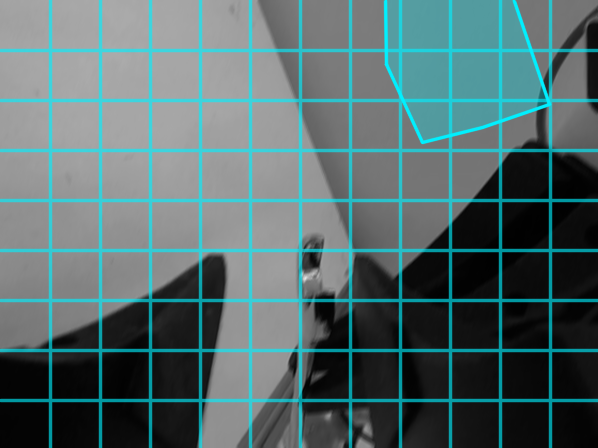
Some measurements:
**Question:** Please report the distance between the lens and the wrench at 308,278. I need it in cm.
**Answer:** about 12 cm

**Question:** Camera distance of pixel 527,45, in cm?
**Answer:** about 60 cm

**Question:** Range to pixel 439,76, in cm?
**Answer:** about 65 cm

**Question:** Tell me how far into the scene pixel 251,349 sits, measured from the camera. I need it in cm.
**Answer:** about 43 cm

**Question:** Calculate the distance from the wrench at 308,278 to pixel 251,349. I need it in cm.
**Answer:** about 33 cm

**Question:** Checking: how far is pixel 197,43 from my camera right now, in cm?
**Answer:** about 49 cm

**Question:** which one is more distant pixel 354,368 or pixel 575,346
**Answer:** pixel 354,368

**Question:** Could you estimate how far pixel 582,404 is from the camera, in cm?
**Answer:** about 3 cm

